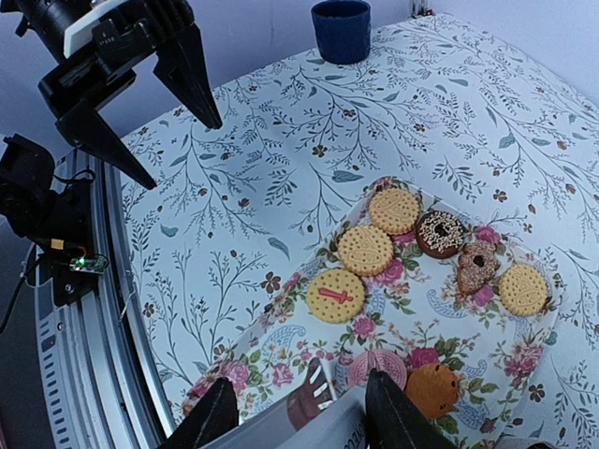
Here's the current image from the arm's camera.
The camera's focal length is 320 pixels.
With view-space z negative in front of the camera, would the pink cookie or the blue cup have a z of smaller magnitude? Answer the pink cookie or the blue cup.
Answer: The pink cookie
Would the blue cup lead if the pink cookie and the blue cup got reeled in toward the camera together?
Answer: No
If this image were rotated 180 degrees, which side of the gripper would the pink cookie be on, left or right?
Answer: Left
